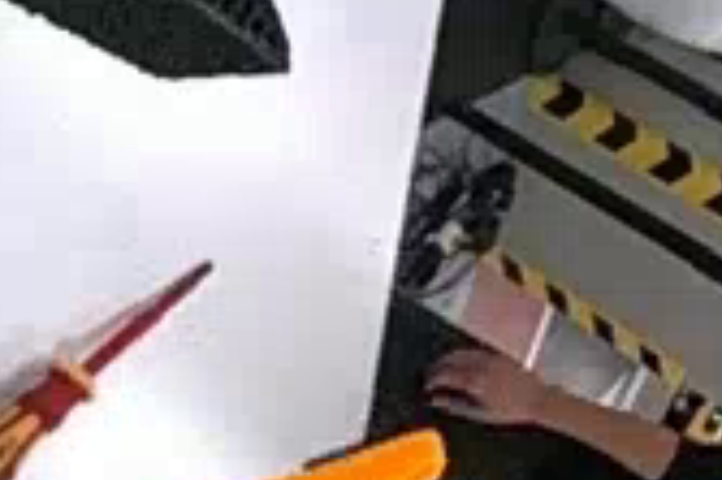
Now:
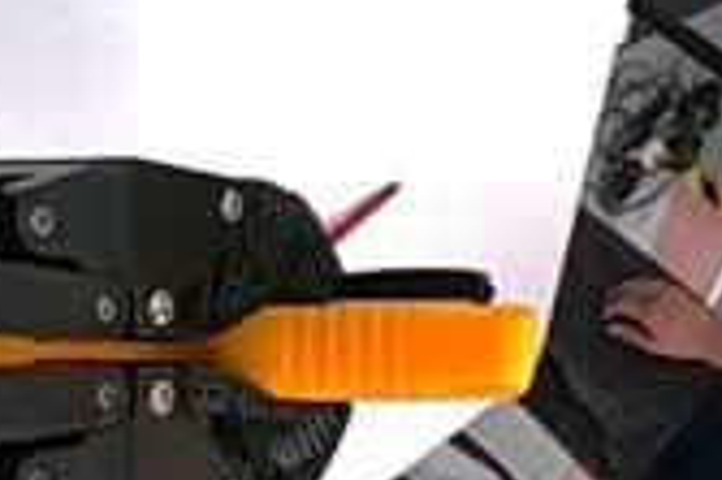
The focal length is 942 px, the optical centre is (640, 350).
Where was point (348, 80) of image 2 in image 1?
[155, 158]
